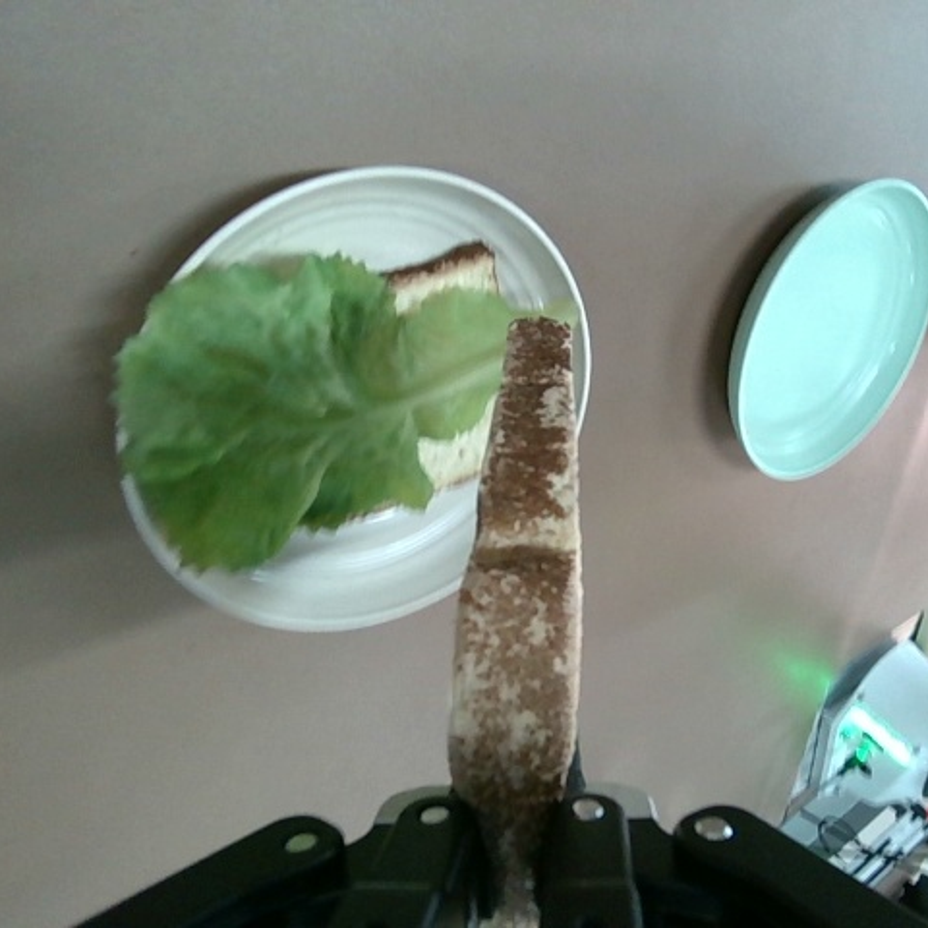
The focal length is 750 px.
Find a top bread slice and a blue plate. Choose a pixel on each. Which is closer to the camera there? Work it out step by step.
Top bread slice: at (449, 463), depth ≈ 34.9 cm
Blue plate: at (841, 300), depth ≈ 49.9 cm
Comparison: 34.9 < 49.9
Closer to the camera: top bread slice
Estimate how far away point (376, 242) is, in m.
0.292
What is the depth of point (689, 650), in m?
0.592
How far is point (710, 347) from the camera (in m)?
0.447
